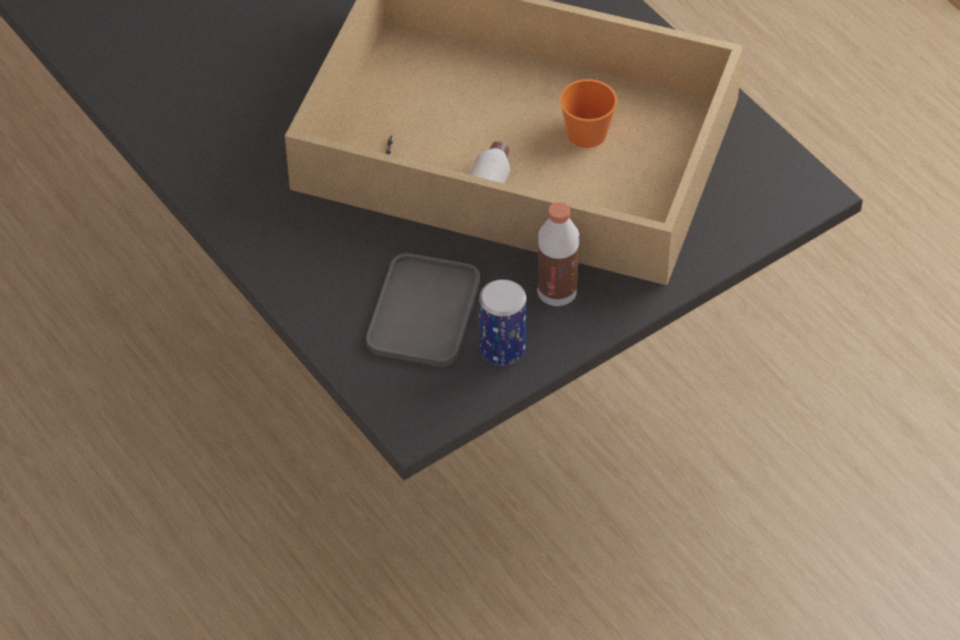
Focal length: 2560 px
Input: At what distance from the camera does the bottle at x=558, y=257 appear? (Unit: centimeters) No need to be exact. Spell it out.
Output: three hundred sixty-nine centimetres
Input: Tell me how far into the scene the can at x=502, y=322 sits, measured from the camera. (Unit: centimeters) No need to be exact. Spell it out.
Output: three hundred sixty-three centimetres
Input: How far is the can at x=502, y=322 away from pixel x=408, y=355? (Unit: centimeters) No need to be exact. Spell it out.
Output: sixteen centimetres
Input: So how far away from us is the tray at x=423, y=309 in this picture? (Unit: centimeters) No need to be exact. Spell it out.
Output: three hundred seventy-seven centimetres
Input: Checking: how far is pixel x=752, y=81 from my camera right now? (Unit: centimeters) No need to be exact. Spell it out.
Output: four hundred ninety centimetres
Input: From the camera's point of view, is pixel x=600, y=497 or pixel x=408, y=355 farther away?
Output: pixel x=600, y=497
